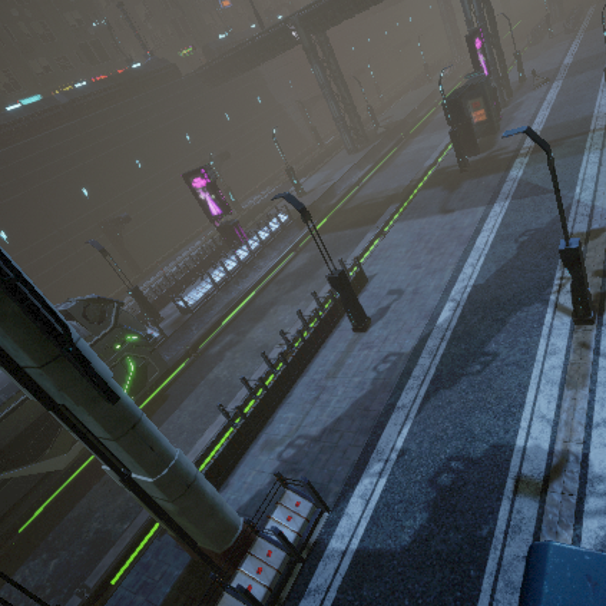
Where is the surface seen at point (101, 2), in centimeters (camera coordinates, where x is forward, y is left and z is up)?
(5730, 2340, 3560)

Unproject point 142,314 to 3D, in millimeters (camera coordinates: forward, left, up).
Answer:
(28723, 9313, -653)

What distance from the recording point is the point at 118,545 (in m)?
14.3

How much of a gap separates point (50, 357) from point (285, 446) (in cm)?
760

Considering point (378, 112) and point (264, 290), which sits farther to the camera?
point (378, 112)

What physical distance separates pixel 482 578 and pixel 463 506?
149 centimetres

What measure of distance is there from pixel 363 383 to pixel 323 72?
33.3 metres

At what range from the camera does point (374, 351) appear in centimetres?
1544

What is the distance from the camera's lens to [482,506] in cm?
919

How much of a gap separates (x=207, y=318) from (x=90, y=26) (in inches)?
1562

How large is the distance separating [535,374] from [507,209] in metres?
10.6

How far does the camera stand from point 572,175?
63.0 ft

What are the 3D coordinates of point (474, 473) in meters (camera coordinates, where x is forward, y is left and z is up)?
(9.87, -3.87, -3.81)

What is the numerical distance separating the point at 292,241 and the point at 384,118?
28.6 meters

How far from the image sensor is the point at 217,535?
9930mm

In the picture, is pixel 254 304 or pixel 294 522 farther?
pixel 254 304

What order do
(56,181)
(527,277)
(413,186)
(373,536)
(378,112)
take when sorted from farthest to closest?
(378,112)
(56,181)
(413,186)
(527,277)
(373,536)

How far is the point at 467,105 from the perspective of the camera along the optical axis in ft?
94.5

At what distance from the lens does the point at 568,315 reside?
40.6 ft

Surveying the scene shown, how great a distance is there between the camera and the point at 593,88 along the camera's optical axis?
90.8ft

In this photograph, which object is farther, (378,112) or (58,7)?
(378,112)

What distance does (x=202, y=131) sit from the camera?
1817 inches

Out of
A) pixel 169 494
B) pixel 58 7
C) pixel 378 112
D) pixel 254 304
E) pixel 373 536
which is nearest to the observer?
pixel 169 494
